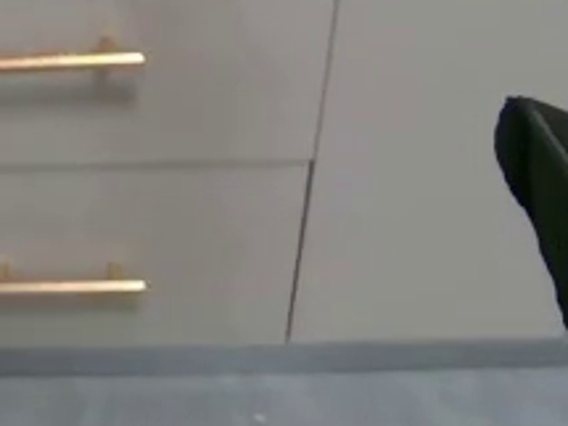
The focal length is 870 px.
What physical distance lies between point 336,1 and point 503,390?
1.560ft

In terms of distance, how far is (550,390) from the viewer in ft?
3.049

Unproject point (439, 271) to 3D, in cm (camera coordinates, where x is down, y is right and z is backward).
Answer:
(5.1, 13.6, -84.4)

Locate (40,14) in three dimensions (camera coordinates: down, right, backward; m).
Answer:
(-0.138, -0.170, -0.577)

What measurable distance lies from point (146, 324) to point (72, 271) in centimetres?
11.1

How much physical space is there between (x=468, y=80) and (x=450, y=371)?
1.167 ft

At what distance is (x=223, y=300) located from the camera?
0.826 metres

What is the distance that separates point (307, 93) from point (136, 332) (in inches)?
12.54

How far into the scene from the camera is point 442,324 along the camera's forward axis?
0.909 metres

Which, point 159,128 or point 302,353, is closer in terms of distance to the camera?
point 159,128

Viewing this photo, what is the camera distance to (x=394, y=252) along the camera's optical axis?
2.674 ft

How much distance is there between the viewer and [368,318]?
0.884 meters

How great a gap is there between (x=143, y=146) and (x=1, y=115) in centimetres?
11.5

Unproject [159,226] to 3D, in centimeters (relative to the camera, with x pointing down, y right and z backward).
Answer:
(1.1, -10.9, -74.0)

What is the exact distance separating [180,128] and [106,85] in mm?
71

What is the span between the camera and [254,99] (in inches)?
26.10

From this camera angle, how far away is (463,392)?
917 millimetres

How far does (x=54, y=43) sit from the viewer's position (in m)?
0.598

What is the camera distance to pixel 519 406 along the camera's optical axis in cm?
91.3
